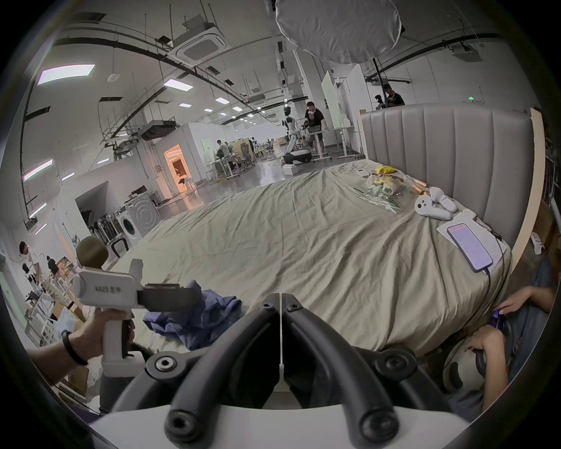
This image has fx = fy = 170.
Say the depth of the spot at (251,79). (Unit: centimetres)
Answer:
Around 468.2 centimetres
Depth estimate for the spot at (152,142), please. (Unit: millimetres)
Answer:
Around 5003 millimetres
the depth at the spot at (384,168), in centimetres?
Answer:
Around 71.6 centimetres
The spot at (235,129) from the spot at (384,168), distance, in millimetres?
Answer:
Around 6483 millimetres
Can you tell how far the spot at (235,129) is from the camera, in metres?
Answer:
Around 5.697 metres
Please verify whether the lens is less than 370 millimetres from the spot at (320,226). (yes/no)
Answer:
No
